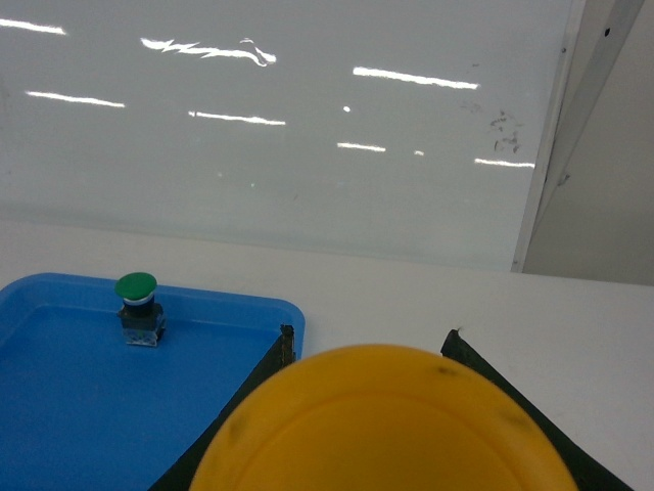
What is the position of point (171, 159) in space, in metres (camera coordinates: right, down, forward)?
(-0.238, -0.143, 0.596)

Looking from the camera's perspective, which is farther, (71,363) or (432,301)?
(432,301)

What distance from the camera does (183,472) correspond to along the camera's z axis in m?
0.08

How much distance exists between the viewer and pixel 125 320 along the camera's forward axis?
16.18 inches

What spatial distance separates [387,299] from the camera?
0.55m

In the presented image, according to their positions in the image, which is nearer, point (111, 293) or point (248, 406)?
point (248, 406)

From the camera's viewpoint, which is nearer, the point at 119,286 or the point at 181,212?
the point at 119,286

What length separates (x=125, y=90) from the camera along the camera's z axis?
0.56 metres

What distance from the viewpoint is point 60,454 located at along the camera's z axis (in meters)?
0.34

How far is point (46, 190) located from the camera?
23.96 inches

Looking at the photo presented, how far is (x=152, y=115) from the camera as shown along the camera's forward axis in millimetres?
576

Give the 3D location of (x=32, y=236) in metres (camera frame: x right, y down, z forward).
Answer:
(-0.425, -0.029, 0.574)

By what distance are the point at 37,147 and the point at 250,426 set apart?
0.69m

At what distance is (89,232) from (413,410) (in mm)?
647

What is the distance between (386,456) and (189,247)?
22.72 inches

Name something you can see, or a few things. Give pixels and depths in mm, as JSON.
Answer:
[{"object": "tray", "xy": [62, 409], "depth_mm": 367}, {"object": "yellow button", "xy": [384, 430], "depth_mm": 69}]

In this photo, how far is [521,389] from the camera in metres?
0.46

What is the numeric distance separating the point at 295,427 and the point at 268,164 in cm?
56.4
